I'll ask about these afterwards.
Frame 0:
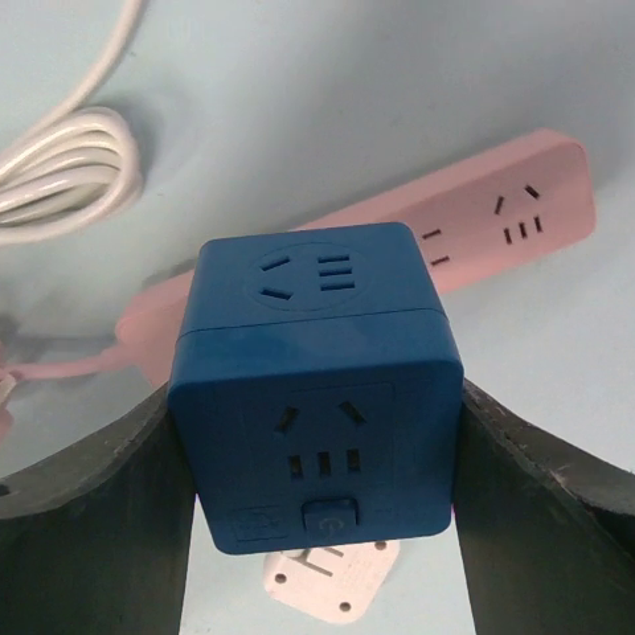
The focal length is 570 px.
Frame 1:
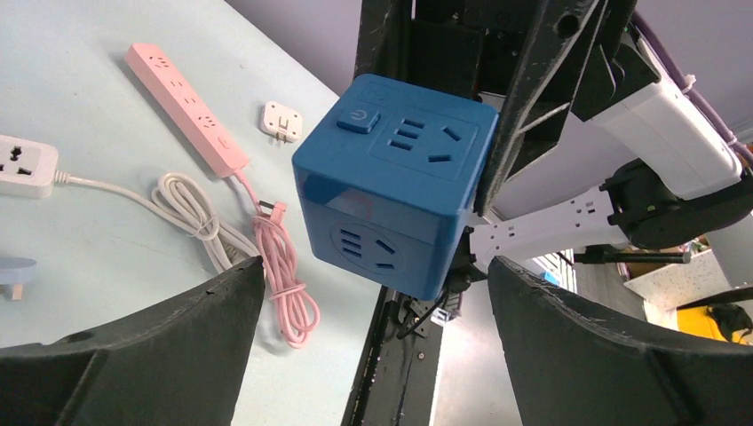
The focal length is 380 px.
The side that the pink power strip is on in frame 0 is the right.
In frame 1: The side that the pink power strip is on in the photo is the left.
